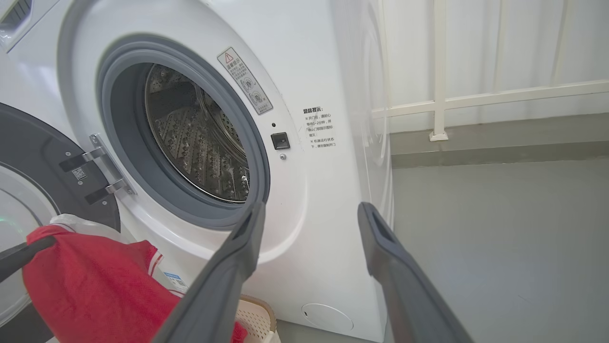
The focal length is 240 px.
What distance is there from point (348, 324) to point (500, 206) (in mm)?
609

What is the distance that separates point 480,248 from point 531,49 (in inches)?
27.75

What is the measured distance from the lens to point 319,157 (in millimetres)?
278

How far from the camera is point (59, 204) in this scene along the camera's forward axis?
1.322 ft

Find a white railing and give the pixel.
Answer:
(475, 99)

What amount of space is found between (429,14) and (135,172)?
0.999 metres

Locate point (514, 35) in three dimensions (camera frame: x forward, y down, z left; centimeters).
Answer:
(74.6, -45.2, -70.9)

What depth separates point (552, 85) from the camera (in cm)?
77.9

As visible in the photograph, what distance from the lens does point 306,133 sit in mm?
266

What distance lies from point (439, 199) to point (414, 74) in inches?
19.18

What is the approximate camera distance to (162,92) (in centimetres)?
51.2

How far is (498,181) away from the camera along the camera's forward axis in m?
0.792

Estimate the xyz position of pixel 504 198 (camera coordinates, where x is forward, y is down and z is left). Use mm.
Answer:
(724, 94, -639)

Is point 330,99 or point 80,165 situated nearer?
point 330,99

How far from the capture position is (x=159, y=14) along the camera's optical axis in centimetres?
27.3

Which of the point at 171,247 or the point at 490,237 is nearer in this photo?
the point at 171,247

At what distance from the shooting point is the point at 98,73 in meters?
0.364

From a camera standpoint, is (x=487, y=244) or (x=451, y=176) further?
(x=451, y=176)
